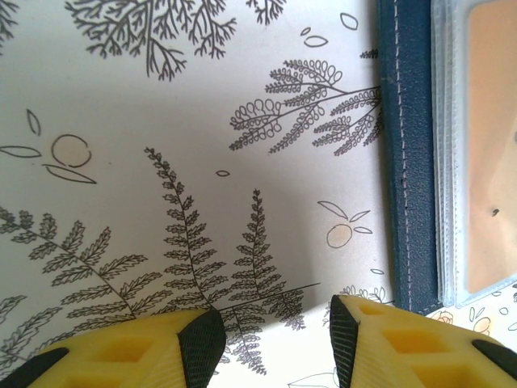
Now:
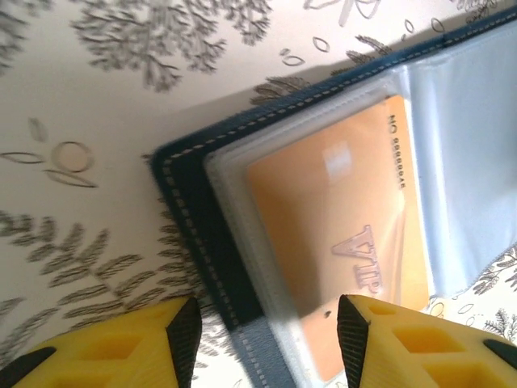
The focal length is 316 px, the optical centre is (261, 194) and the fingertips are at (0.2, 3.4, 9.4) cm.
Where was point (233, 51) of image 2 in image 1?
[245, 31]
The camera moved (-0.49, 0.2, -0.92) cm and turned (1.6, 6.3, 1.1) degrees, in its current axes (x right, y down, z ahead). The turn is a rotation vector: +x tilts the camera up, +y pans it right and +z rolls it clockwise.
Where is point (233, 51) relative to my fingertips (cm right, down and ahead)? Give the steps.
Match in image 1: (245, 31)
Lens distortion: small
Without the rotation = (245, 31) rotated by (-1.6, -6.3, -1.1) degrees = (207, 41)
Parallax in x = 207 - 233 = -26 px
Pixels from centre = 207 - 261 = -54 px
Depth = (focal length × move right - pixels from centre × move ahead) / parallax = (316 × (-0.49) - (-54) × (-0.92)) / (-26) = (-154.84 - 49.68) / (-26) = -204.52 / (-26) = 7.9 cm
Right of the camera = (x - centre x) × depth / focal length = (233 - 261) × 7.9 / 316 = -0.7 cm
Down from the camera = (y - centre y) × depth / focal length = (51 - 194) × 7.9 / 316 = -3.6 cm
From the fingertips = (right, down, depth) - fingertips = (-0.7, -3.6, 7.9) - (0.2, 3.4, 9.4) = (-0.9, -7.0, -1.5) cm
Between the fingers? no
